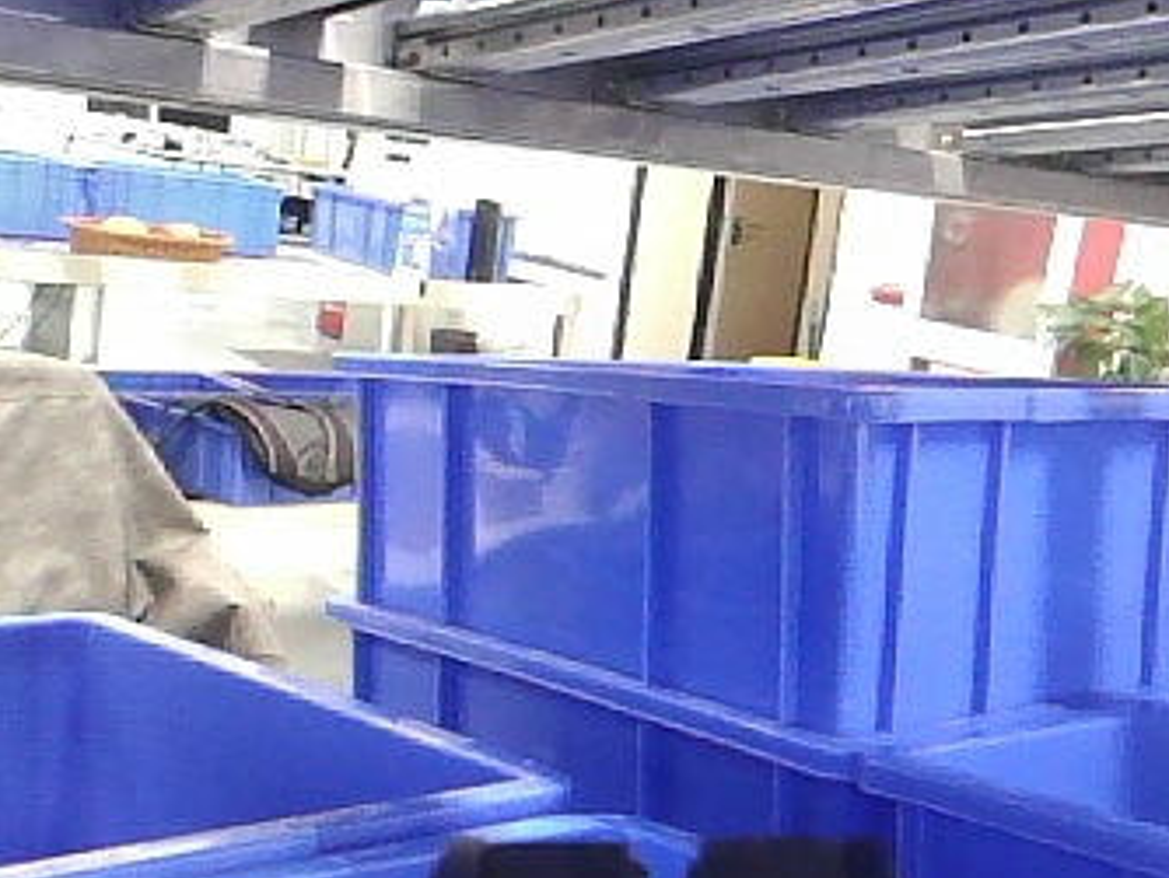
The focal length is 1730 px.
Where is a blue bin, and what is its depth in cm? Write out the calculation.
Position in the image: (803, 550)
Opposite edges: (793, 724), (811, 371)
Span in pixels = sqrt((811 - 793)^2 + (724 - 371)^2) = 353 px
True span ≈ 15.7 cm
Distance = focal length * true span / span in pixels = 1730 * 15.7 / 353 = 76.9 cm
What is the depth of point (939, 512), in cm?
77.0
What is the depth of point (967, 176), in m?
1.267
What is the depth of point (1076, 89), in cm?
97.7
